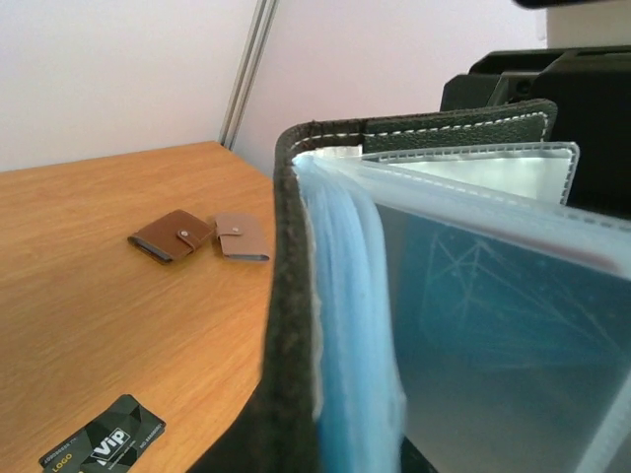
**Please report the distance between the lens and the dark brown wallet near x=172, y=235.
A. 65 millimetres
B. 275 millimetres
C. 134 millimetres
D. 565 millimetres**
D.

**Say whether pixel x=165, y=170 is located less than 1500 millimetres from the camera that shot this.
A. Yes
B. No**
A.

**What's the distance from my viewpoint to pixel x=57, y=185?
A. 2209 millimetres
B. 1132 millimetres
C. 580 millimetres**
C.

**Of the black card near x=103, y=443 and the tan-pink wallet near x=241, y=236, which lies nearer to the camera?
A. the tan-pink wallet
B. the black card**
B.

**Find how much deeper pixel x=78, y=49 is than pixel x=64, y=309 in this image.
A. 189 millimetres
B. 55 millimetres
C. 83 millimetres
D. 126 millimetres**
D.

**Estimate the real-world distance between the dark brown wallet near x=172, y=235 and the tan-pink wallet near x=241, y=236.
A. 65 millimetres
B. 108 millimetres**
B.

